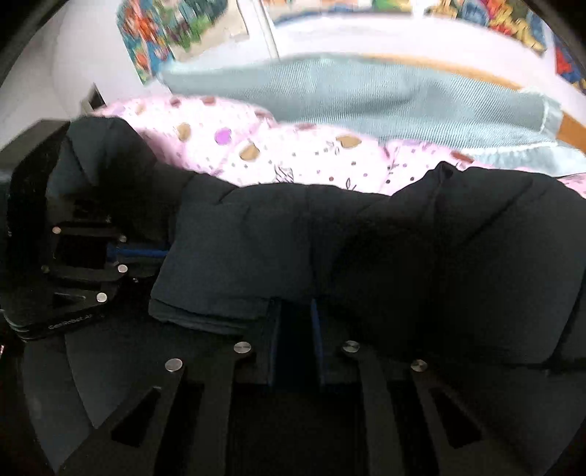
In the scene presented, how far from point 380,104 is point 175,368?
11.23 inches

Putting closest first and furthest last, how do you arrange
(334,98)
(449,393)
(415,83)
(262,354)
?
(449,393)
(262,354)
(415,83)
(334,98)

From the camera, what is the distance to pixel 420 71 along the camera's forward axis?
173 millimetres

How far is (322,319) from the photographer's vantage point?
0.100 m

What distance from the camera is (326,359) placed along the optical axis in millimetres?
75

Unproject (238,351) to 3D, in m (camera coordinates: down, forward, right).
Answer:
(0.038, 0.075, -0.021)

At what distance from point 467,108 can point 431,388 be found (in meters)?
0.266

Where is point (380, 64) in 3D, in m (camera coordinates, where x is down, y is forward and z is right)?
(-0.219, 0.191, 0.102)

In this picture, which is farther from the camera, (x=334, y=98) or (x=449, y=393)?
(x=334, y=98)

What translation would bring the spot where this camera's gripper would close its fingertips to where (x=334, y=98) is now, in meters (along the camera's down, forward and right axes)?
(-0.215, 0.098, 0.045)

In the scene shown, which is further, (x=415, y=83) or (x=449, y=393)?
(x=415, y=83)

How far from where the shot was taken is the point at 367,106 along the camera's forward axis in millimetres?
215

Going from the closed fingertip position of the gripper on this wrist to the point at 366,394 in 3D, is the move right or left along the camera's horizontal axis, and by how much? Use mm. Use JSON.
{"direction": "right", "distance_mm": 20}

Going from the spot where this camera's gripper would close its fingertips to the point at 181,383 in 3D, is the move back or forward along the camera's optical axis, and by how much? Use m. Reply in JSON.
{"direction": "back", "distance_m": 0.072}

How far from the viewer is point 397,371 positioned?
6.6 centimetres

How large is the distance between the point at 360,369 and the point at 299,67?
32.3 centimetres

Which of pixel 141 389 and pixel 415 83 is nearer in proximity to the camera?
pixel 141 389

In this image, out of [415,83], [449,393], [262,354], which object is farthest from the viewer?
[415,83]

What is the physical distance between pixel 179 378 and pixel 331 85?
303 millimetres

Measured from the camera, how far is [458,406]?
4.2 centimetres

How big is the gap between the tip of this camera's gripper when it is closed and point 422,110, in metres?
0.237

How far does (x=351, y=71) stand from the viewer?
8.18 inches

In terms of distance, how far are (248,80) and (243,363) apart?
13.55 inches

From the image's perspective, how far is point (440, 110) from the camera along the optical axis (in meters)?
0.175

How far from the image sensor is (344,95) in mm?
221

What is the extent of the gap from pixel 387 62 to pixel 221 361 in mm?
318

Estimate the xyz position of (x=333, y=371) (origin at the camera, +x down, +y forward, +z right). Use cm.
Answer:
(4.3, 6.8, 1.3)
